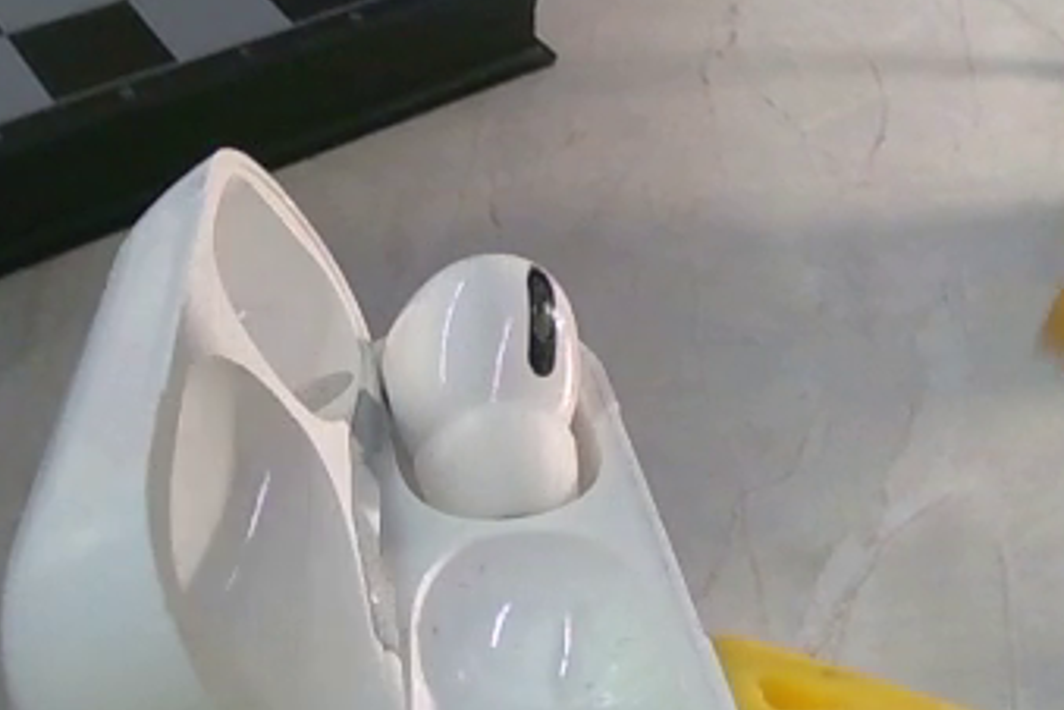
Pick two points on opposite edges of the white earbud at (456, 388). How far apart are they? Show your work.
Physical span ≈ 1.4 cm
Endpoints: (388, 392), (580, 381)
Span in pixels = √((580 - 388)² + (392 - 381)²) = 192 px
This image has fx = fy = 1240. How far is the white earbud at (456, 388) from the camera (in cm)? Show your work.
Depth = focal length × physical span / span in pixels = 1240 × 1.4 / 192 = 9.0 cm
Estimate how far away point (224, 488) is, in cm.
6.5
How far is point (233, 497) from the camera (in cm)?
6.5
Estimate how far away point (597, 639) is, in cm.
7.5
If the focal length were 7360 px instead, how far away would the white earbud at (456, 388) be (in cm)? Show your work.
Depth = focal length × physical span / span in pixels = 7360 × 1.4 / 192 = 53.7 cm
